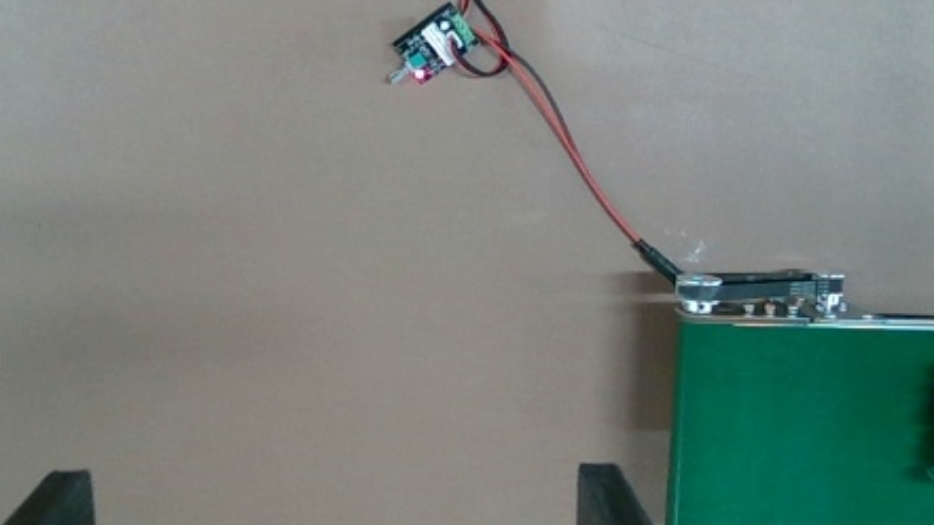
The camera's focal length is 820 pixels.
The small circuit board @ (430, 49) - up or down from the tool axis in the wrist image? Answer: up
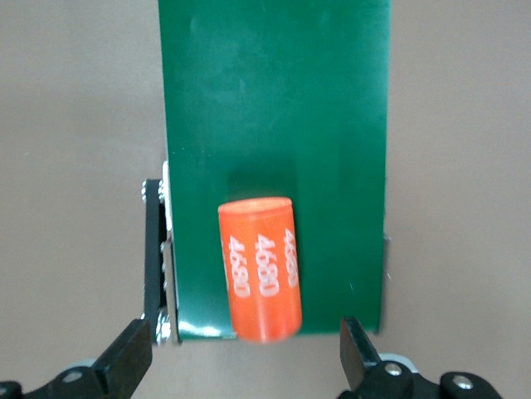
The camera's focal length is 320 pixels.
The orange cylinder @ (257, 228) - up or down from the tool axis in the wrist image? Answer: up
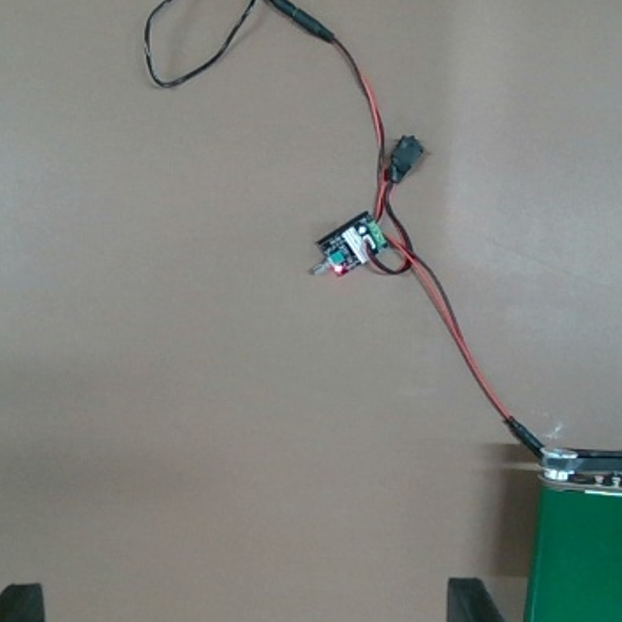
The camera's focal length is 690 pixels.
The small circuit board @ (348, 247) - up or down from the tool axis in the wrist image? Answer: up
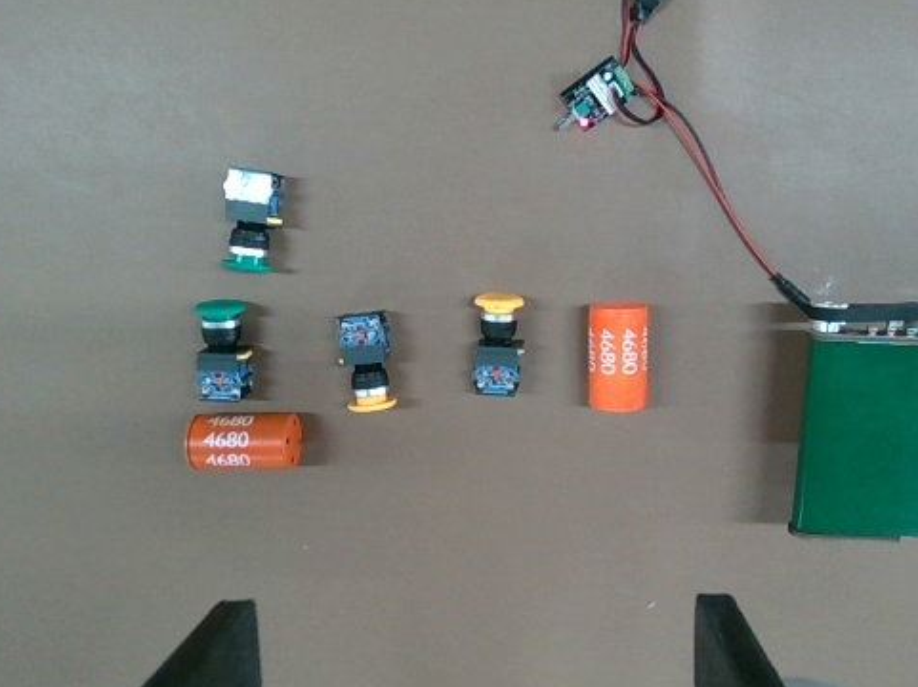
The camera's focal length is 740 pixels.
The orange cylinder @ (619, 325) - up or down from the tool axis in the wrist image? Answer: up
